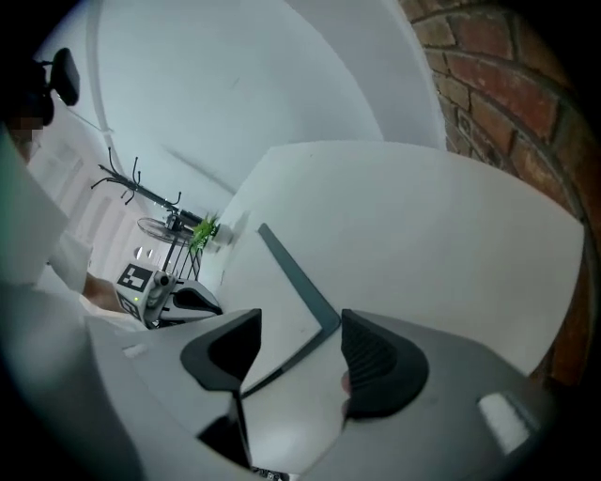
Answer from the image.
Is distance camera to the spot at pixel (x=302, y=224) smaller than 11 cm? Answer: No.
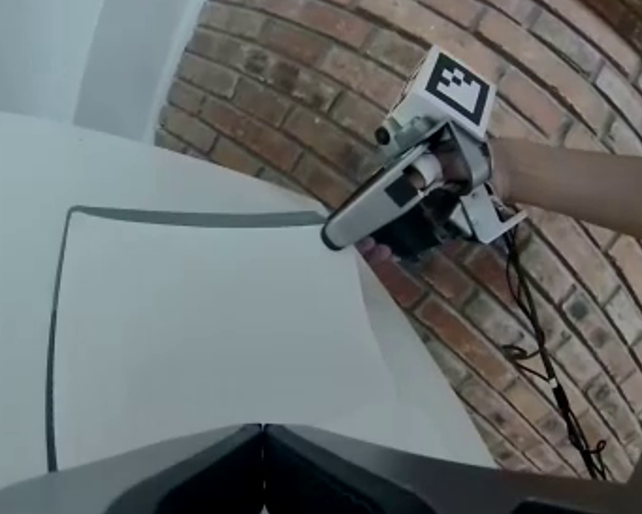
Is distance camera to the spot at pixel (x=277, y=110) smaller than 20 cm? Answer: No.
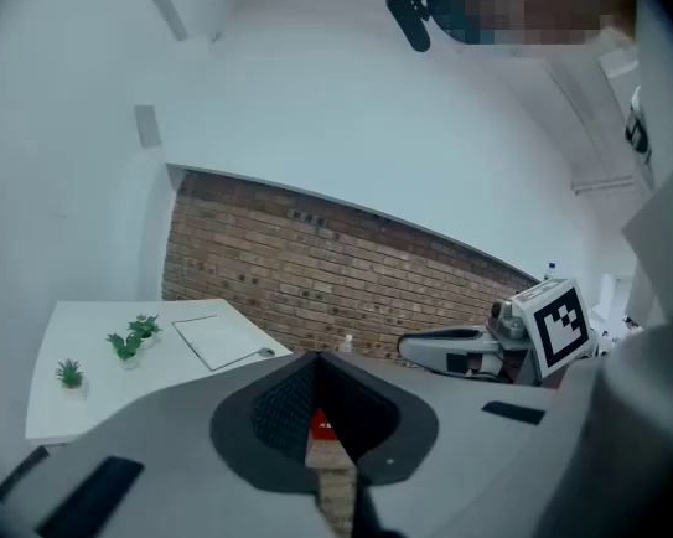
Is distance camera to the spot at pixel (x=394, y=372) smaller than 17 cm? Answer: Yes.
